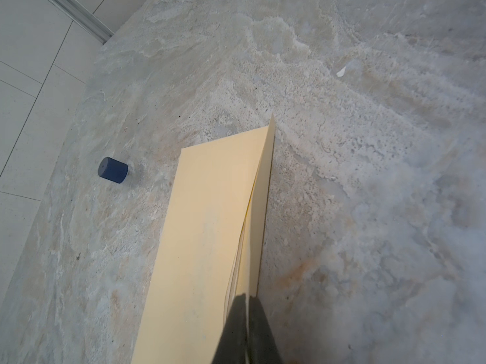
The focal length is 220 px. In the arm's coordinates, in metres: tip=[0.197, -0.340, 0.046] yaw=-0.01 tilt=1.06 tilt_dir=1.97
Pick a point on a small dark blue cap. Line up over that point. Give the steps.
Small dark blue cap: at (112, 170)
Spot straight below the gripper: (282, 304)
Offset right in the picture ≈ -0.204 m
Offset up in the picture ≈ 0.138 m
Picture right, in the arm's axes = (cos(yaw), sin(yaw)) = (cos(-0.01), sin(-0.01)) = (1.000, -0.010)
Picture up, in the arm's axes = (-sin(yaw), cos(yaw)) = (0.010, 1.000)
Move = offset right × picture right + offset up × picture up = -0.204 × (1.000, -0.010) + 0.138 × (0.010, 1.000) = (-0.203, 0.140) m
Goal = tip + move = (0.197, -0.340) + (-0.203, 0.140) = (-0.006, -0.200) m
Distance to move = √((-0.203)² + 0.140²) = 0.247 m
Lined up already (within 0.02 m)? 0.247 ≥ 0.02, so no
